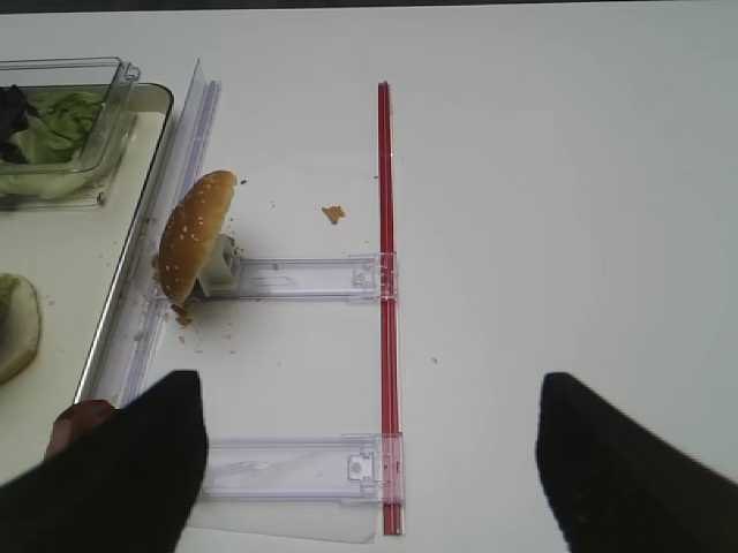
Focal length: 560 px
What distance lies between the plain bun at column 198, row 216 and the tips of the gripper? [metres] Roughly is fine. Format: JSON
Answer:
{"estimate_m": 0.25}
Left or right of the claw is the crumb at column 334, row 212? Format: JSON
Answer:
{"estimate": "left"}
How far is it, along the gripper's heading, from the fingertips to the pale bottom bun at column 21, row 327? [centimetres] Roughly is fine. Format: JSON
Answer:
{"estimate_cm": 23}
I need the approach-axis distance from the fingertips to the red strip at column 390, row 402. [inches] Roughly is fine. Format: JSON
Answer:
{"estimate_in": 8}
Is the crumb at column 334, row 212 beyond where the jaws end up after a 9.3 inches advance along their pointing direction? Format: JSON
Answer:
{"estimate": true}
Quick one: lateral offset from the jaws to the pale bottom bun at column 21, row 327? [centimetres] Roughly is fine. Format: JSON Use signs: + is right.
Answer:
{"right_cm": -23}
